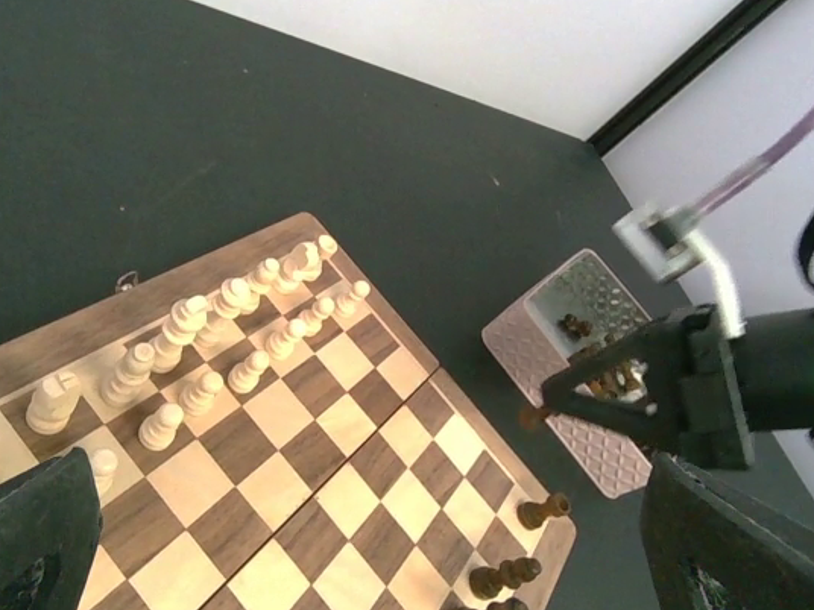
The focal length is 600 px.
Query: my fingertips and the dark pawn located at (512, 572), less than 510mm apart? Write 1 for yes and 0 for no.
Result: 1
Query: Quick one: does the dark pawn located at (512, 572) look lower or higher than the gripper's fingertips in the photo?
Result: lower
